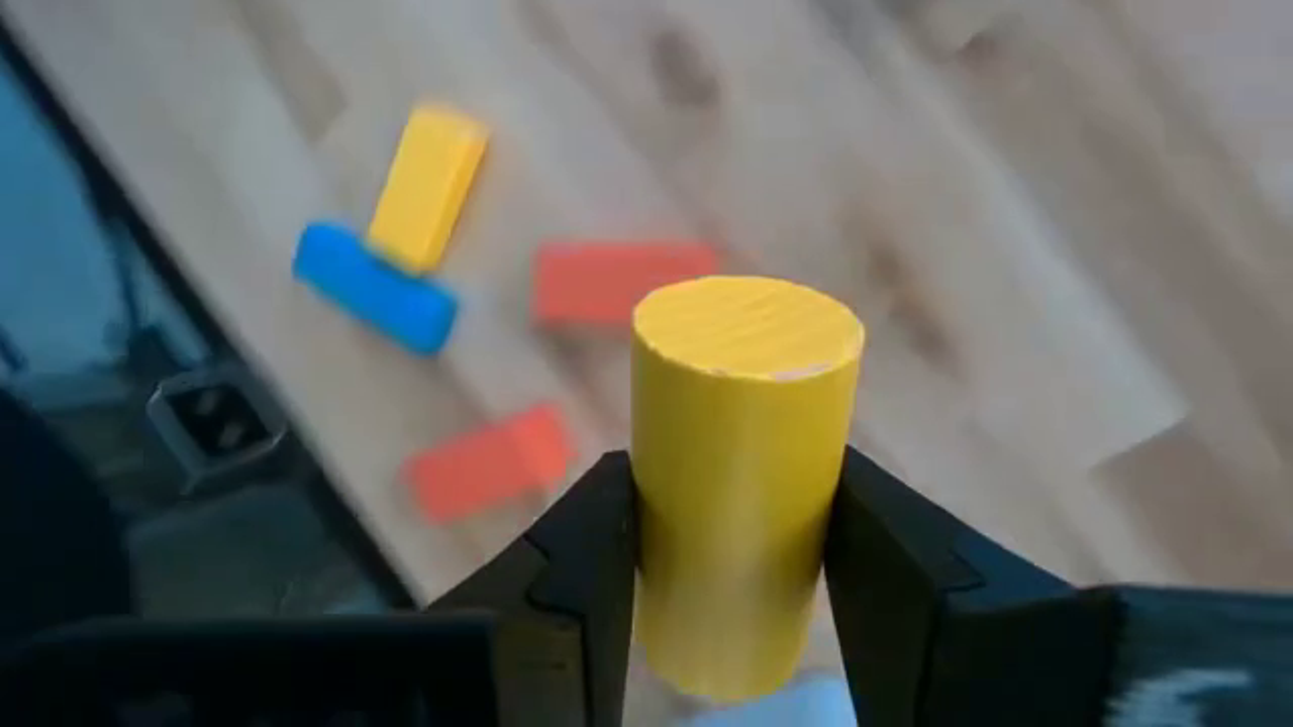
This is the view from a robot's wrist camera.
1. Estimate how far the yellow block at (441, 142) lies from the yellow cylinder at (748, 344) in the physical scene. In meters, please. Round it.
0.22 m
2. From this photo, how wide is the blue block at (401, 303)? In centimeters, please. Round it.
3 cm
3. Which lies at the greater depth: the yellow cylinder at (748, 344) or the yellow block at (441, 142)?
The yellow block
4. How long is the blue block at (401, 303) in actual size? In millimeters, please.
77 mm
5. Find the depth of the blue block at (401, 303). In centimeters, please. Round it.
28 cm
